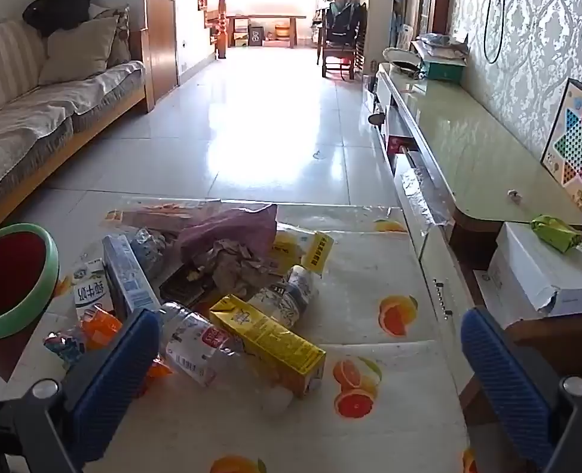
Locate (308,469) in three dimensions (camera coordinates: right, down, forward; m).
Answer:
(0.014, 0.222, 0.299)

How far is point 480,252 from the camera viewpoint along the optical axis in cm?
81.6

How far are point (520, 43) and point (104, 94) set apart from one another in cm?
196.0

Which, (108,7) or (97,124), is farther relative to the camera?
(108,7)

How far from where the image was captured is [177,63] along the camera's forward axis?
2.725m

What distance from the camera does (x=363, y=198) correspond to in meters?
1.513

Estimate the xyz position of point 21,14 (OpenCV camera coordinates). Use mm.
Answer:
(-1770, -1355, 1544)

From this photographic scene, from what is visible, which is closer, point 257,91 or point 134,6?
point 134,6

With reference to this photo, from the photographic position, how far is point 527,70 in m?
0.999

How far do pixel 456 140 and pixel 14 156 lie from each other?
156.4cm

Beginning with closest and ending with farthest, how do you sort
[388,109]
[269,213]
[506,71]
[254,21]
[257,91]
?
[269,213]
[506,71]
[388,109]
[257,91]
[254,21]

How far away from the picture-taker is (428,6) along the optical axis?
1859 mm

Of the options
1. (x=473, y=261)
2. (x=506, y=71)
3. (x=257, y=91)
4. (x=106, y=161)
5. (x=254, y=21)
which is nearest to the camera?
(x=473, y=261)

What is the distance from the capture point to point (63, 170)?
1.644 meters

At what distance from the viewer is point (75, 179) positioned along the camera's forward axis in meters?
1.568

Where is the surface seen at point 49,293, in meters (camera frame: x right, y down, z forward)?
(-0.346, 0.088, 0.442)

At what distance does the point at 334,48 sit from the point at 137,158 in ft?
6.999

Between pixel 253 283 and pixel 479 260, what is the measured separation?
59.6cm

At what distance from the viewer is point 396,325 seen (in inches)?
17.29

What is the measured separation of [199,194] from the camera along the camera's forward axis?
1.496 m

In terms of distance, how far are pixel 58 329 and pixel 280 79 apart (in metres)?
3.005

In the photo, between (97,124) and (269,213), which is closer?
(269,213)

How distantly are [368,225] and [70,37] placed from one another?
213.3 cm
